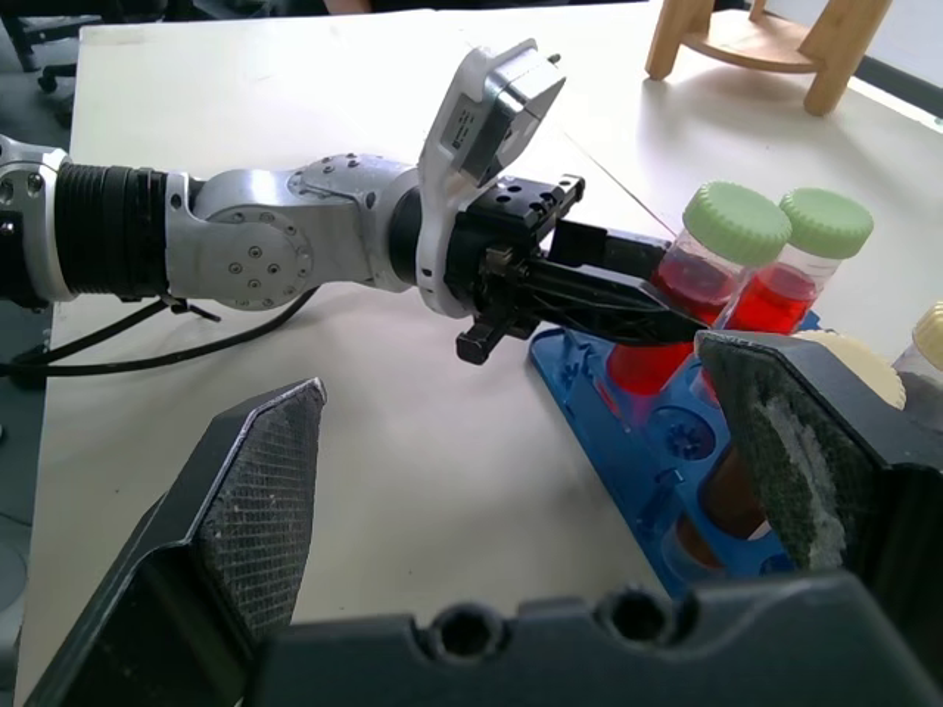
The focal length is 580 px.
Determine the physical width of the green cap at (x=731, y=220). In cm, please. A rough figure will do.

3

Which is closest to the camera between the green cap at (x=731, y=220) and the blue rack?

green cap

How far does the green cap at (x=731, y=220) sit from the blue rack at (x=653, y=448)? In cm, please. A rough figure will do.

10

